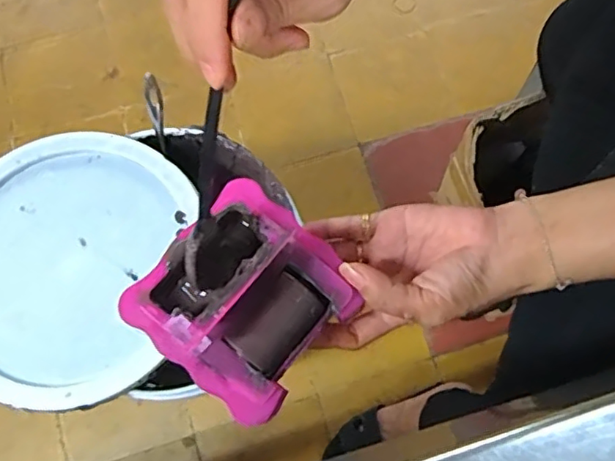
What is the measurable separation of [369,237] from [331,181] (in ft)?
2.206

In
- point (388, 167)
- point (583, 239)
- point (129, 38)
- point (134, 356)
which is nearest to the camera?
point (583, 239)

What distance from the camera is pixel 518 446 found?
7.92 inches

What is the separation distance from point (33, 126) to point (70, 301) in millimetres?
569

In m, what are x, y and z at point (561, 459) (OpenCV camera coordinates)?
(0.091, 0.082, 0.199)

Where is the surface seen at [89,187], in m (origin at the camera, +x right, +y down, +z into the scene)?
(-0.244, -0.048, 0.678)

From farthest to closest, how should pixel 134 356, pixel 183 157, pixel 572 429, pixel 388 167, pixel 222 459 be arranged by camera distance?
pixel 388 167 > pixel 222 459 > pixel 183 157 > pixel 134 356 > pixel 572 429

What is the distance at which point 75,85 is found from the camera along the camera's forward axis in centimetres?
112.1

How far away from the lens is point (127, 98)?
1.108m

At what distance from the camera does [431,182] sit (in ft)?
3.386

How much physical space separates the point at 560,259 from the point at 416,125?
0.787 m

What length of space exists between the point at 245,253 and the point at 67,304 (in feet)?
1.231

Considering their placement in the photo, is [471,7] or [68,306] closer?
[68,306]

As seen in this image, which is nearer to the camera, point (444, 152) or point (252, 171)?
point (252, 171)

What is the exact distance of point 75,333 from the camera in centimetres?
62.8

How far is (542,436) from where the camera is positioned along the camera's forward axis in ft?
0.661

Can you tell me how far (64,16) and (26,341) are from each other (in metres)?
0.783

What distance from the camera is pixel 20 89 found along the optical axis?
111.9 cm

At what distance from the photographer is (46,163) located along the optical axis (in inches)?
26.86

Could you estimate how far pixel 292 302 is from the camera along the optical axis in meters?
0.327

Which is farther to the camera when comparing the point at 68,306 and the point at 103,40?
the point at 103,40

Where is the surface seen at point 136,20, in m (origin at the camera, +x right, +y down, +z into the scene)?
(-0.331, -0.412, 1.164)

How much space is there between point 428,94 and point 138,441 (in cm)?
78.8
